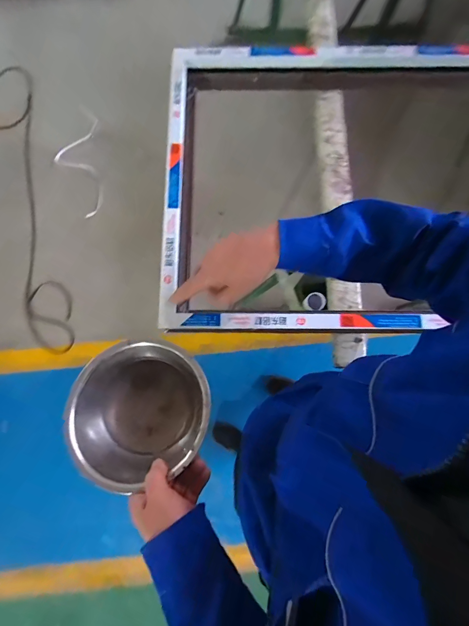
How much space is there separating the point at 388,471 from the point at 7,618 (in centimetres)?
180.1

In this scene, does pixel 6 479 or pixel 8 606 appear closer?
pixel 8 606

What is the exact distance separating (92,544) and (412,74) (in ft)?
7.96

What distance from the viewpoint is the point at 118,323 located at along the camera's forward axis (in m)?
1.49

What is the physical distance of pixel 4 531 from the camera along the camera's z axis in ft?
5.25

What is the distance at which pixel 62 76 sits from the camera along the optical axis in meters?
1.66

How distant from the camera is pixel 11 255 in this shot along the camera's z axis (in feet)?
6.86

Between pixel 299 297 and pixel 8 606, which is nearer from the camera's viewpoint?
pixel 299 297

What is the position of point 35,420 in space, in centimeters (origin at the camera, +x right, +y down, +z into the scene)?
(-125.1, 67.6, 192.9)

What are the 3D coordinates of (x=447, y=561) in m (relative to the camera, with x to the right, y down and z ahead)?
(0.108, 0.125, 0.155)

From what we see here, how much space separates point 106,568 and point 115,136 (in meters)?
2.22

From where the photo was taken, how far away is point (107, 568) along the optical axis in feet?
4.27

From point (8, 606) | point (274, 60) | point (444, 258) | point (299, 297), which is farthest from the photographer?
point (8, 606)

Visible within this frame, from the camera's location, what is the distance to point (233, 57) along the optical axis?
716mm

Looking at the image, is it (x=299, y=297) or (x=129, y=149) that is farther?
(x=129, y=149)

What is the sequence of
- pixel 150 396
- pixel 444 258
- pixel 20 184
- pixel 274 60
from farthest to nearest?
pixel 20 184
pixel 274 60
pixel 150 396
pixel 444 258

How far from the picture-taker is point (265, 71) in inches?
29.24

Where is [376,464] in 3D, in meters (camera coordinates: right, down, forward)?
(0.099, 0.105, 0.213)

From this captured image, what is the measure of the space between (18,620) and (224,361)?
1309 mm

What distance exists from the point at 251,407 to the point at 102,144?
1716 mm

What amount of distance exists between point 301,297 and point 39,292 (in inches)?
47.77

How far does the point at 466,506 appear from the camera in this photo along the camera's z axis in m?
0.18

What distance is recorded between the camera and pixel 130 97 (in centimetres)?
179.3
